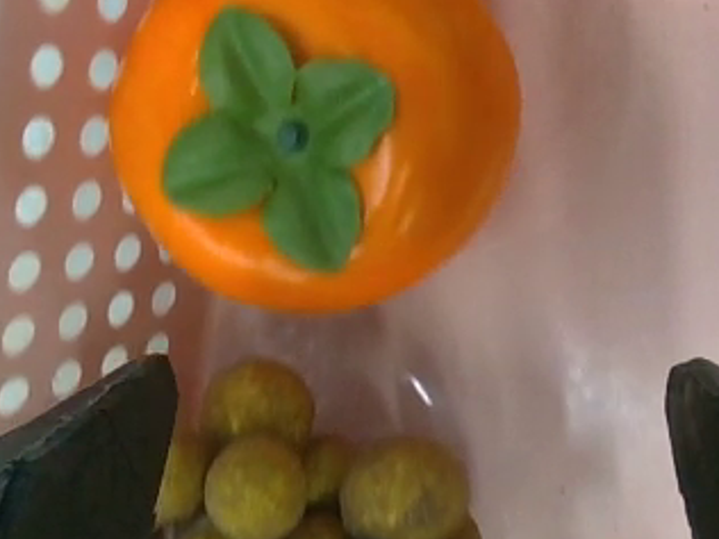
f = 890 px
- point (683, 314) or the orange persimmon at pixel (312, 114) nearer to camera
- The orange persimmon at pixel (312, 114) is closer to the camera.
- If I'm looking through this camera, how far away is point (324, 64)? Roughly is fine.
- Around 16 cm.
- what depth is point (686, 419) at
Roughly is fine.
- The camera is 14 cm from point (686, 419).
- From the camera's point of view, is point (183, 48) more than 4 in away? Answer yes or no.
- yes
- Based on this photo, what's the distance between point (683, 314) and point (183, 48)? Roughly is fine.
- It comes to 12 cm.
